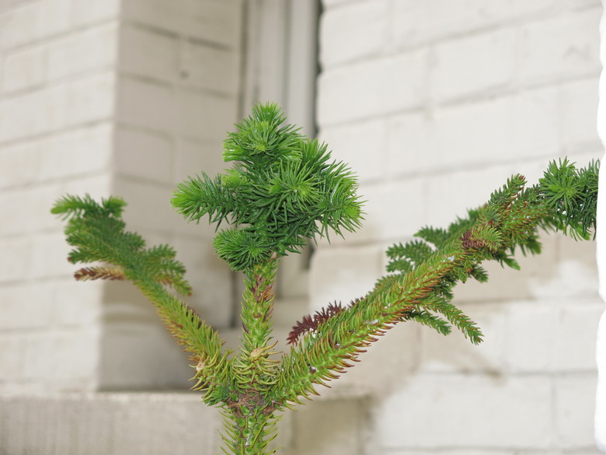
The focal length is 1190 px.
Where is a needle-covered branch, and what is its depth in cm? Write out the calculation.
Location: (439, 274)
Endpoints: (278, 379), (597, 169)
Span in pixels = √((597 − 278)² + (379 − 169)²) = 382 px
Real span ≈ 28.1 cm
Depth = focal length × real span ÷ span in pixels = 1190 × 28.1 ÷ 382 = 87.5 cm
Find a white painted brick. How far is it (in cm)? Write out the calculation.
Location: (465, 413)
Endpoints: (375, 414), (549, 411)
Span in pixels = √((549 − 375)² + (414 − 411)²) = 174 px
Real span ≈ 20.9 cm
Depth = focal length × real span ÷ span in pixels = 1190 × 20.9 ÷ 174 = 142.9 cm
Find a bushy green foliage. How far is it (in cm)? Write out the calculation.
Location: (272, 192)
Endpoints: (175, 208), (354, 178)
Span in pixels = √((354 − 175)² + (208 − 178)²) = 181 px
Real span ≈ 13.1 cm
Depth = focal length × real span ÷ span in pixels = 1190 × 13.1 ÷ 181 = 86.1 cm
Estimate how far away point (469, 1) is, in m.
1.483
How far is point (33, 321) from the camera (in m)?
1.896
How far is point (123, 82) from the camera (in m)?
1.838
